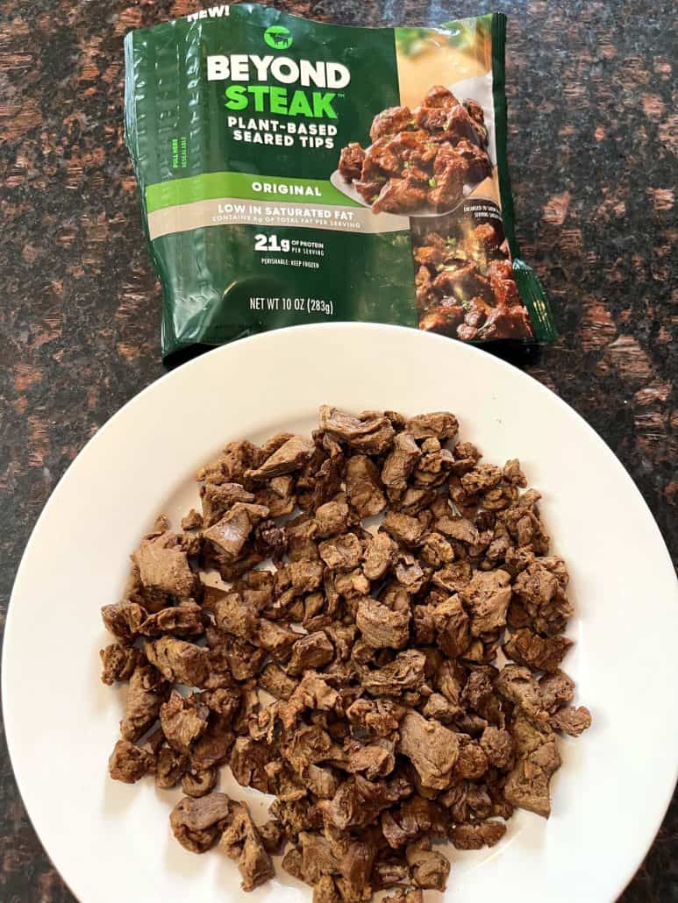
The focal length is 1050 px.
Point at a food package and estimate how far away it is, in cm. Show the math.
Location: (327, 177)
Edge pixels: (124, 116), (511, 231)
Size in the image = sqrt((511 - 124)^2 + (231 - 116)^2) = 404 px
Actual size ≈ 19.4 cm
Distance from the camera = focal length * actual size / size in the image = 1050 * 19.4 / 404 = 50.4 cm
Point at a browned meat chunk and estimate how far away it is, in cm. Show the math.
Location: (532, 766)
Edge pixels: (531, 810), (532, 725)
Size in the image = sqrt((532 - 531)^2 + (810 - 725)^2) = 85 px
Actual size ≈ 3.5 cm
Distance from the camera = focal length * actual size / size in the image = 1050 * 3.5 / 85 = 43.2 cm
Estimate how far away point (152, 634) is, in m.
0.448
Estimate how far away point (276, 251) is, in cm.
50.0
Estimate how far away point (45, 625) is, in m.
0.451
